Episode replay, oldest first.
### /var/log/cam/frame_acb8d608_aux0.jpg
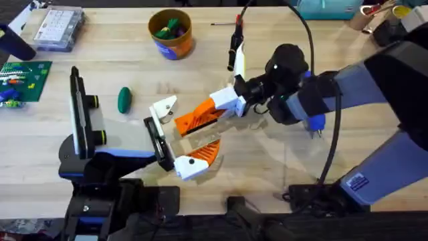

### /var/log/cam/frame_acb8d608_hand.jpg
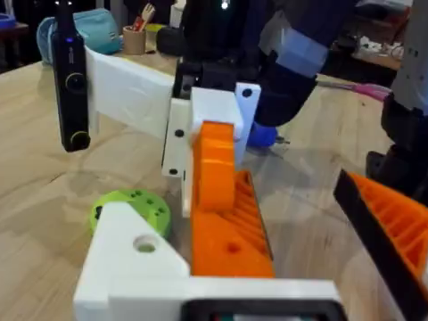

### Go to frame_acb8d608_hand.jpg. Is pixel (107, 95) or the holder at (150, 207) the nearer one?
Pixel (107, 95).

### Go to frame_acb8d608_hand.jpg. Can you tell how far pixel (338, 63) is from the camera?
67.6 in.

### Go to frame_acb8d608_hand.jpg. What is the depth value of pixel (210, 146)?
5.7 in.

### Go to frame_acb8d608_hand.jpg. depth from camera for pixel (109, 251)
3.2 in.

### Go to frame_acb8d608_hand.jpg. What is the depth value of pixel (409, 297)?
3.8 in.

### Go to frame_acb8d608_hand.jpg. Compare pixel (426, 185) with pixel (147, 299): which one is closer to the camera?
Pixel (147, 299).

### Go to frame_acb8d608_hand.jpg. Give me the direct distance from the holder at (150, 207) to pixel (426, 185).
13.0 in.

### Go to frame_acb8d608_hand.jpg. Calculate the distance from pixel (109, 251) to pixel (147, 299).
0.8 in.

